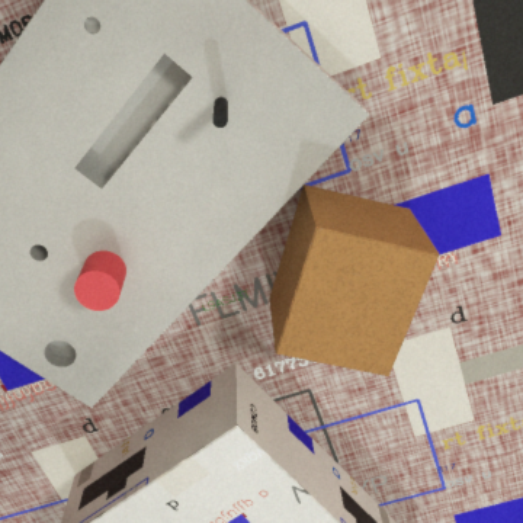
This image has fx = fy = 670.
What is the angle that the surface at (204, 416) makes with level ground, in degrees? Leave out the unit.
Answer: 90
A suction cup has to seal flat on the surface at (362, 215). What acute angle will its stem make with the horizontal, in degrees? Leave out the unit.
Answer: 0
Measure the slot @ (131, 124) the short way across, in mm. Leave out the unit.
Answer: 16
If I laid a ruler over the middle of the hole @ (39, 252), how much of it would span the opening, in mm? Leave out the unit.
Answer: 9
